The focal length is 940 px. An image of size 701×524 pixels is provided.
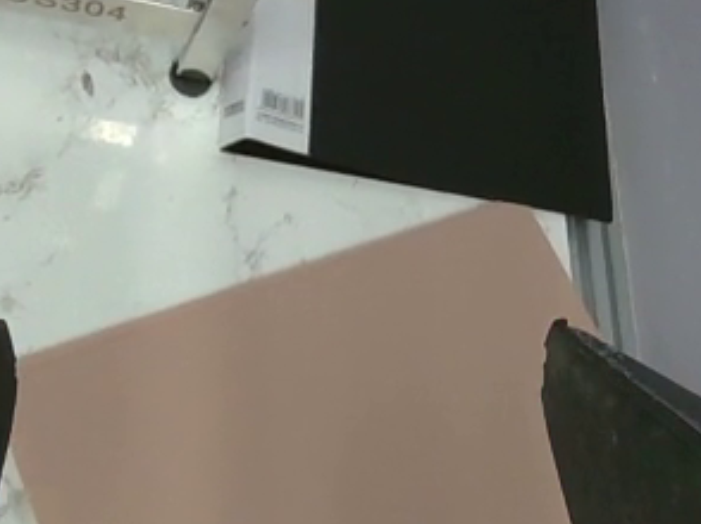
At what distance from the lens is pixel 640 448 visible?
0.369ft

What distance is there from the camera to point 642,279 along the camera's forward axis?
1.945ft

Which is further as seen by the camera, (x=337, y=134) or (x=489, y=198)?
(x=489, y=198)

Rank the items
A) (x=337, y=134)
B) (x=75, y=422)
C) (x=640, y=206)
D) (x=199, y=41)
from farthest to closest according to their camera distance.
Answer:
(x=640, y=206)
(x=337, y=134)
(x=199, y=41)
(x=75, y=422)

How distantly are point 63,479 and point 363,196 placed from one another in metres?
0.211

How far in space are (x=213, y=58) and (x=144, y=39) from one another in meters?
0.044

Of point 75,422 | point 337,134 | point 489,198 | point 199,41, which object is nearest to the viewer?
point 75,422

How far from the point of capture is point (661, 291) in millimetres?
577

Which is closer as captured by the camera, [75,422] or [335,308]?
[75,422]

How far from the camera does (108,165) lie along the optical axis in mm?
452

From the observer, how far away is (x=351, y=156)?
1.619 ft

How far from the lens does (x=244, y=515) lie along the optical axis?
0.418 meters

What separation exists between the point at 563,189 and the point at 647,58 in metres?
0.121

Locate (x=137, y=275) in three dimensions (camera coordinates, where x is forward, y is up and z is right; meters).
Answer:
(0.442, -0.006, -0.103)

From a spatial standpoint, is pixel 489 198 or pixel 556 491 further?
pixel 489 198

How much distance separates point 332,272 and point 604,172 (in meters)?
0.195

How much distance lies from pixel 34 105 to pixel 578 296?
0.307 meters

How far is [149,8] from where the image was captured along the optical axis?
411 mm

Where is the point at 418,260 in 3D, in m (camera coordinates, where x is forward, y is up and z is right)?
(0.498, 0.001, 0.035)

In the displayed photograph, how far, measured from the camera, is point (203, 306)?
44.9cm

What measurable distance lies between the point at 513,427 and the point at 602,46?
28.1 centimetres

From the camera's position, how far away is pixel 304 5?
0.500 meters

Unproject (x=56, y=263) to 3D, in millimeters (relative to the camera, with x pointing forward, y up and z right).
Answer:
(429, 0, -138)
